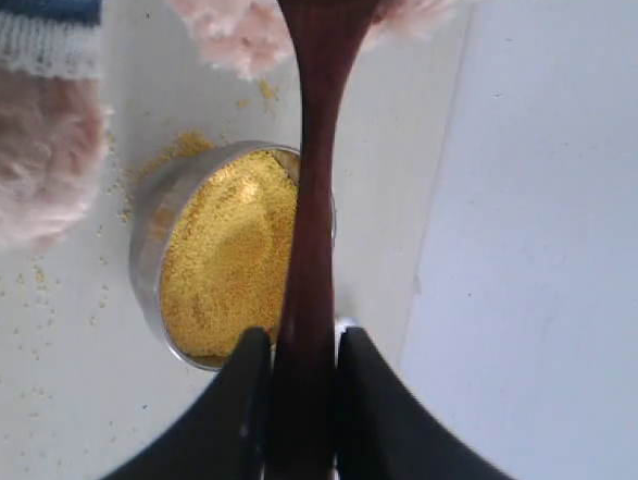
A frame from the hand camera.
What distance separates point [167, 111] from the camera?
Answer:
31.8 cm
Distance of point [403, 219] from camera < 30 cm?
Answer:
no
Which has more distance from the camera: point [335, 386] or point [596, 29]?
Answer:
point [596, 29]
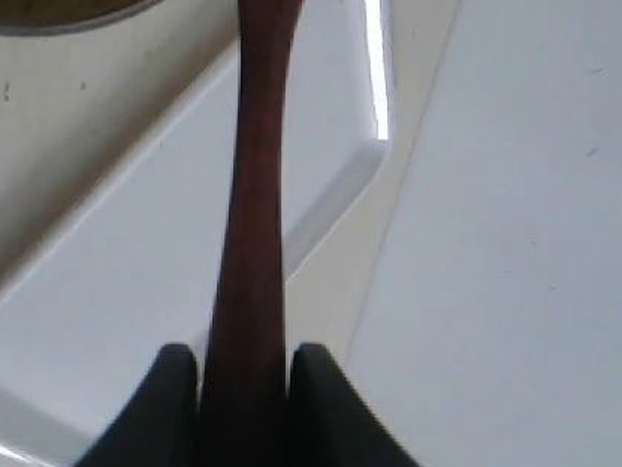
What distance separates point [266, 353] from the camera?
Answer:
10.2 cm
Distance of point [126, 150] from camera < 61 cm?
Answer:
yes
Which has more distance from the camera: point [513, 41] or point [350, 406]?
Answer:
point [513, 41]
